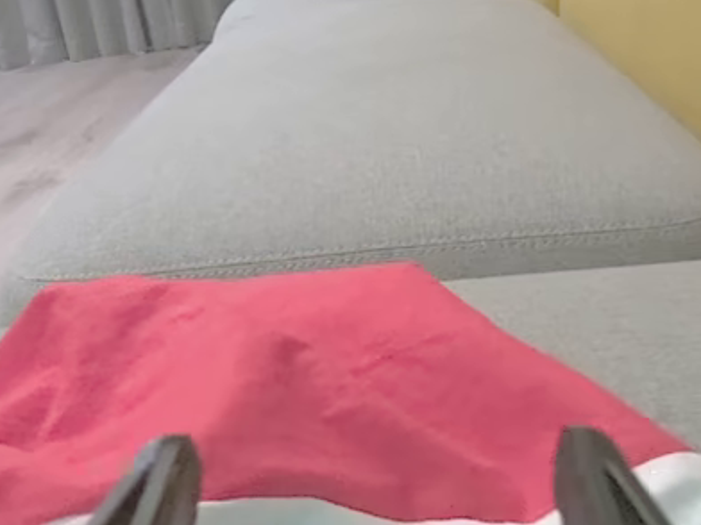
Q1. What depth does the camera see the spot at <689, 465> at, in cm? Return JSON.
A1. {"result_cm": 22.7}

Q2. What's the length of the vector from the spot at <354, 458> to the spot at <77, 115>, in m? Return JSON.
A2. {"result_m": 2.682}

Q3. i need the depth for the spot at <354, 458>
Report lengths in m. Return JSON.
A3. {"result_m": 0.239}

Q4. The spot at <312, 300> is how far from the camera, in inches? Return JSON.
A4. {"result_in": 11.7}

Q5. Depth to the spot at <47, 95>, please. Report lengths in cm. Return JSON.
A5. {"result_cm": 306.9}

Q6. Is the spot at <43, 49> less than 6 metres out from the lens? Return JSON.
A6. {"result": true}

